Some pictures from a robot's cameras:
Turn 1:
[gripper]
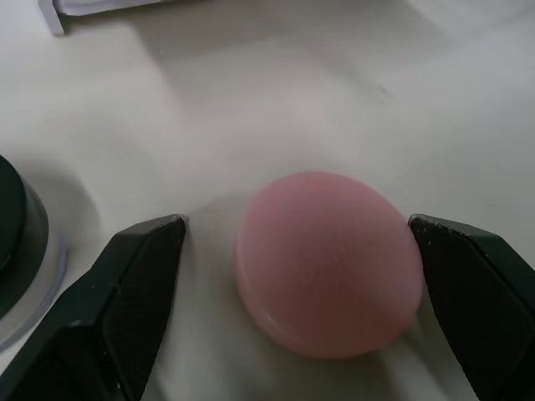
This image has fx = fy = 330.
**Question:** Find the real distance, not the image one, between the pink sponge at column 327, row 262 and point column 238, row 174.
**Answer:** Around 1.9 inches.

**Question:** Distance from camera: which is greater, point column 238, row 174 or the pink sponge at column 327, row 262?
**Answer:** Farther: point column 238, row 174

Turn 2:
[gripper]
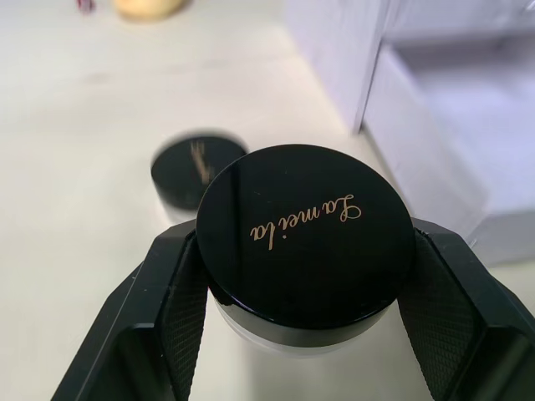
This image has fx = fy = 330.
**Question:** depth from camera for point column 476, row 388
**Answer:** About 2.4 inches from the camera.

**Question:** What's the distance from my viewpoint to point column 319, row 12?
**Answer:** Its depth is about 9.3 inches.

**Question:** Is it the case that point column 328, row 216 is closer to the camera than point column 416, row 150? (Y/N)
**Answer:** Y

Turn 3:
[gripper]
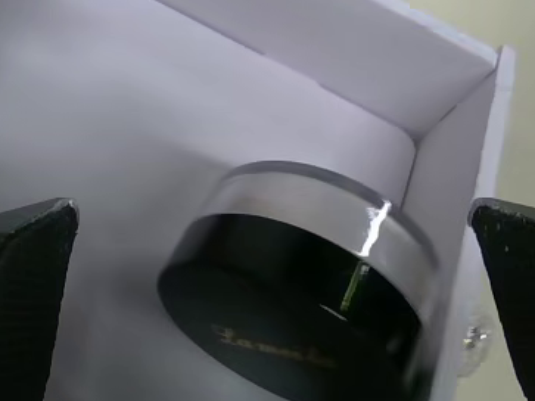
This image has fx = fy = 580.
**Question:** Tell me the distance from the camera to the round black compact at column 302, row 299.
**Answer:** The round black compact at column 302, row 299 sits about 4.0 inches away.

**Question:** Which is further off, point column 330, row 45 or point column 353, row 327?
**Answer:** Point column 330, row 45 is further away.

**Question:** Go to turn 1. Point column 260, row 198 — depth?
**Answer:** I'd say 3.8 inches.

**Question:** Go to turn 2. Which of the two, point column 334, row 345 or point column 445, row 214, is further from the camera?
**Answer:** Farther: point column 445, row 214

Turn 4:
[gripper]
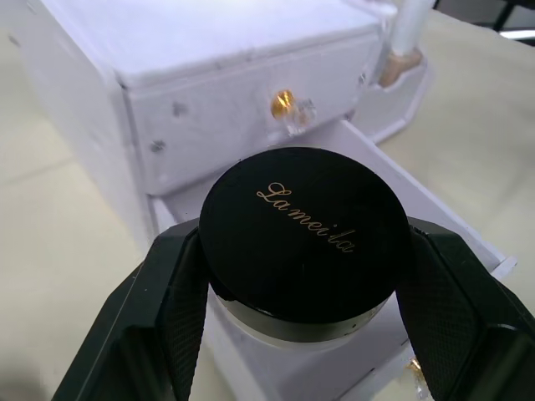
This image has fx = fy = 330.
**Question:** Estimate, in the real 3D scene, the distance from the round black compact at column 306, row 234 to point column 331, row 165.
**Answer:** approx 0.9 inches

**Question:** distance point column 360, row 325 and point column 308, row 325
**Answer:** About 0.7 inches, straight-line.

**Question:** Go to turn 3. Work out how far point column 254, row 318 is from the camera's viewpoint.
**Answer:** Roughly 4.5 inches.

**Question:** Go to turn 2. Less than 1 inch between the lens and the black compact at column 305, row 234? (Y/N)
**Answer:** N

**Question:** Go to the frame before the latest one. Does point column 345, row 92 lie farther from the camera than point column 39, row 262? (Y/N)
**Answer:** Y

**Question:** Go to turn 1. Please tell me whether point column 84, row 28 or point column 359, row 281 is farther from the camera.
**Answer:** Point column 84, row 28 is more distant.

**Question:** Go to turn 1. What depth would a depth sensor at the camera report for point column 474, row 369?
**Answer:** 2.7 inches from the camera.

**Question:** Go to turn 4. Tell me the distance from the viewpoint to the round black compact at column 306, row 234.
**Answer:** Looks like 3.0 inches.

